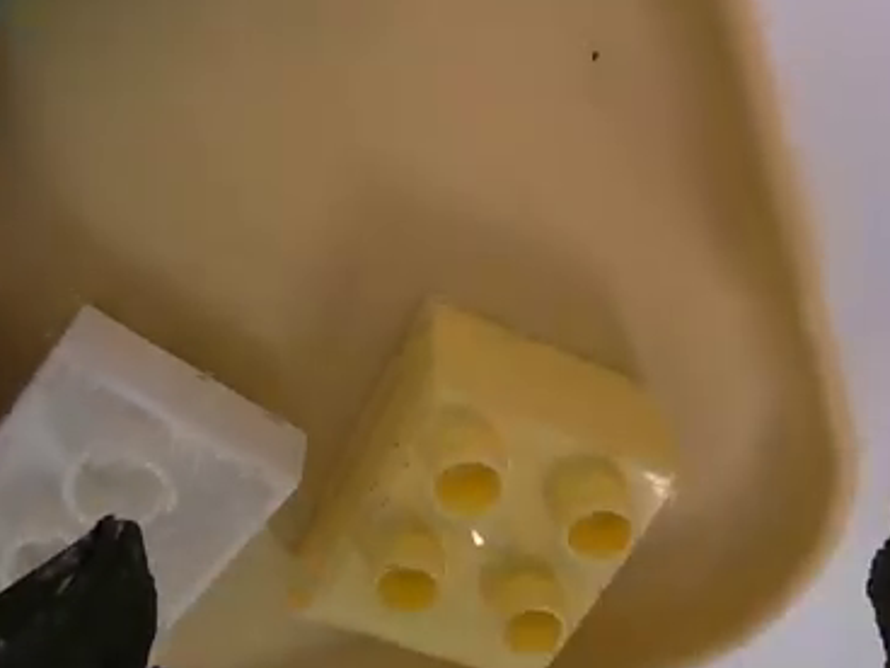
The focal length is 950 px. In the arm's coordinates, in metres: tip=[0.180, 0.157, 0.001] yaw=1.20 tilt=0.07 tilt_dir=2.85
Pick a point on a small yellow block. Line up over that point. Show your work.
Small yellow block: at (506, 475)
Spot straight below the gripper: (502, 474)
Offset right in the image ≈ 0.001 m
Offset up in the image ≈ 0.000 m
Image right, in the arm's axes = (cos(yaw), sin(yaw)) = (cos(1.20), sin(1.20)) = (0.362, 0.932)
Image up, in the arm's axes = (-sin(yaw), cos(yaw)) = (-0.932, 0.362)
Move = offset right · image right + offset up · image up = 0.001 · (0.362, 0.932) + 0.000 · (-0.932, 0.362) = (0.000, 0.001) m
Goal = tip + move = (0.180, 0.157) + (0.000, 0.001) = (0.180, 0.158) m
Length of the move = √(0.000² + 0.001²) = 0.001 m
Already lined up (within 0.02 m)? 0.001 < 0.02, so yes
